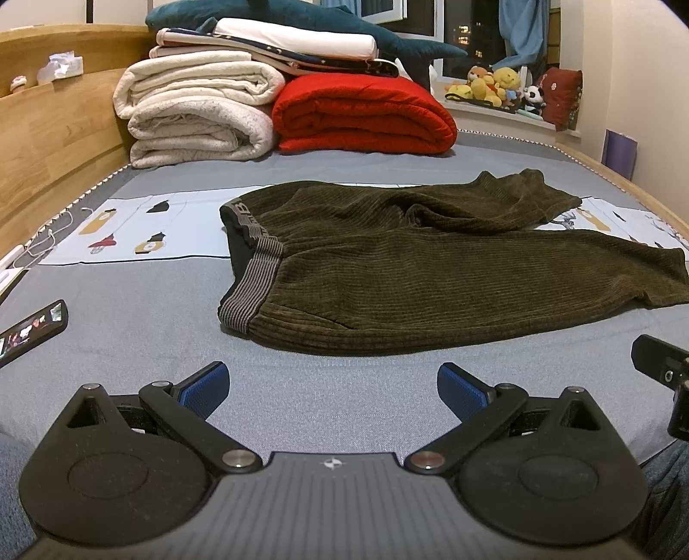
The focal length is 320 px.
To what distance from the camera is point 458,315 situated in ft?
1.196

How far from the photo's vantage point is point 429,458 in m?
0.062

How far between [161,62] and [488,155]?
47.81 inches

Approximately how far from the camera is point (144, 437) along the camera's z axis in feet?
0.198

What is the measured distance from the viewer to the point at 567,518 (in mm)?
36

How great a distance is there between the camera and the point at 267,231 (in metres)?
0.544

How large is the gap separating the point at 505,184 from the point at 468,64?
5.656 ft

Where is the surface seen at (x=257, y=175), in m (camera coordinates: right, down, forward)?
(-0.219, -0.318, 0.824)

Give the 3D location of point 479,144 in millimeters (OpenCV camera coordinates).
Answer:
(585, -609, 1146)

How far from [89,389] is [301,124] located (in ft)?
3.281

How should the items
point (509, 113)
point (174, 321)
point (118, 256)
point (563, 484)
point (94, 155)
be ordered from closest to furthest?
point (563, 484) → point (174, 321) → point (118, 256) → point (94, 155) → point (509, 113)

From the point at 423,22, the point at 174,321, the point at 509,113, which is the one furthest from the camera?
the point at 423,22

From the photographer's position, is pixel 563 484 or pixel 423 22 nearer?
pixel 563 484

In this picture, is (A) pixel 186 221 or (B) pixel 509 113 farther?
(B) pixel 509 113

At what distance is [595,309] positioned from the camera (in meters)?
0.375

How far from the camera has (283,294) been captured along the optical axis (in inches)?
15.62

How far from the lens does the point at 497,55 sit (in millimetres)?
1580

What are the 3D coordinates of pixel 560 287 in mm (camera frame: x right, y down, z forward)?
(354, -8, 428)

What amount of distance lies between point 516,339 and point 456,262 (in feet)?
0.492

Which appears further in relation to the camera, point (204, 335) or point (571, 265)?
point (571, 265)

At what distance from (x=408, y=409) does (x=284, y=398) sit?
0.122 metres

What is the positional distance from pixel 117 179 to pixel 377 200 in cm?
88.3

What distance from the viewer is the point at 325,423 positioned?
0.936ft
